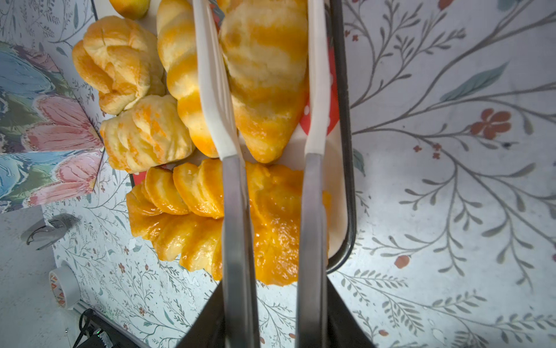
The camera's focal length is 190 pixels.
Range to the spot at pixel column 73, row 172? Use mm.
288 millimeters

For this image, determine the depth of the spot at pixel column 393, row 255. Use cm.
14.0 centimeters

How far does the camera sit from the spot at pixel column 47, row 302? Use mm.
545 millimeters

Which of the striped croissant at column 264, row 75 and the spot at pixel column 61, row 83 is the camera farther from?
The spot at pixel column 61, row 83

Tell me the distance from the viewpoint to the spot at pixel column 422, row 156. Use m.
0.123 meters

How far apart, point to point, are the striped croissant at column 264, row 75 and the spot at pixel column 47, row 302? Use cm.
86.6 centimeters

